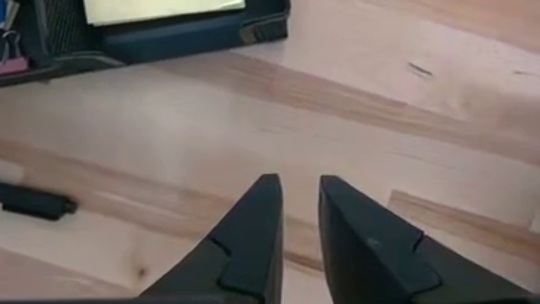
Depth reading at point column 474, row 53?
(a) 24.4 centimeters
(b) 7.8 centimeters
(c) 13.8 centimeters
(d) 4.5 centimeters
(a) 24.4 centimeters
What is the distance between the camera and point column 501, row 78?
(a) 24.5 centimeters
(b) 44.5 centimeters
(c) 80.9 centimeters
(a) 24.5 centimeters
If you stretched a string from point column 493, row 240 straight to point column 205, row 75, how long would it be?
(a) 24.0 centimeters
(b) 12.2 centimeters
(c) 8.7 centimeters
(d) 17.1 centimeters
(d) 17.1 centimeters
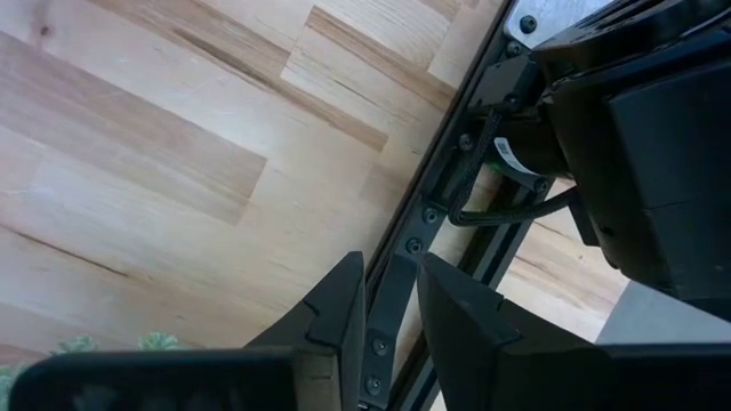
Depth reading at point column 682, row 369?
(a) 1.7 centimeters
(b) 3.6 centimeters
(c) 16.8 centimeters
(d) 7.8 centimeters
(b) 3.6 centimeters
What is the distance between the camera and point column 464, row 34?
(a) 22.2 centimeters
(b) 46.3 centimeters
(a) 22.2 centimeters
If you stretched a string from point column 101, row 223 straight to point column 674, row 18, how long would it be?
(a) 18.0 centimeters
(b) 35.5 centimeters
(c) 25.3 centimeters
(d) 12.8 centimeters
(c) 25.3 centimeters
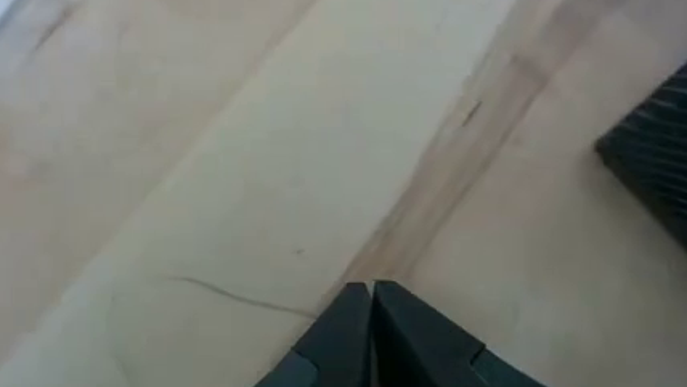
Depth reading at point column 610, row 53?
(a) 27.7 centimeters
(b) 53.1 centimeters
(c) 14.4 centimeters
(c) 14.4 centimeters
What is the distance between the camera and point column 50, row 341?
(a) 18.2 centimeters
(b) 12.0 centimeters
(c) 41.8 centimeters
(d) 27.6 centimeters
(b) 12.0 centimeters
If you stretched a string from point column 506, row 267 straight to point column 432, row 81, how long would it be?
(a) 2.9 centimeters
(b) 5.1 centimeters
(b) 5.1 centimeters
